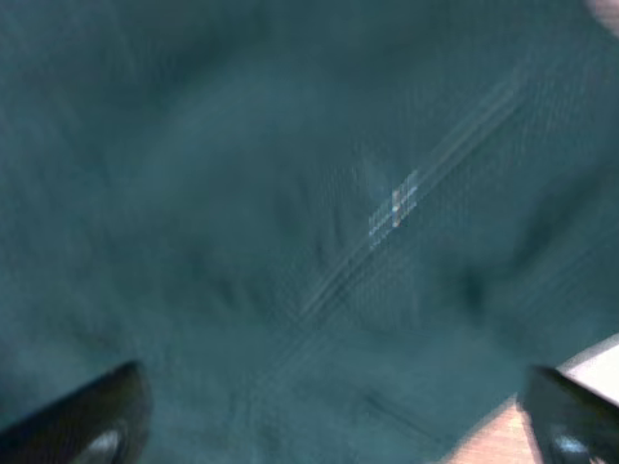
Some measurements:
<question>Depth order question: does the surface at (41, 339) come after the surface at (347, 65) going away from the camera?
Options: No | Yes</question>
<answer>Yes</answer>
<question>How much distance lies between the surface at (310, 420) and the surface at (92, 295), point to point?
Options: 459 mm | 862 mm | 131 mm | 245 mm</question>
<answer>131 mm</answer>
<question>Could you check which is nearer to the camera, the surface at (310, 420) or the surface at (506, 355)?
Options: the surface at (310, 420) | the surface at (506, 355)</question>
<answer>the surface at (506, 355)</answer>
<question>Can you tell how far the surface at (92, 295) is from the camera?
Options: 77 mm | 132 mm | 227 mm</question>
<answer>227 mm</answer>
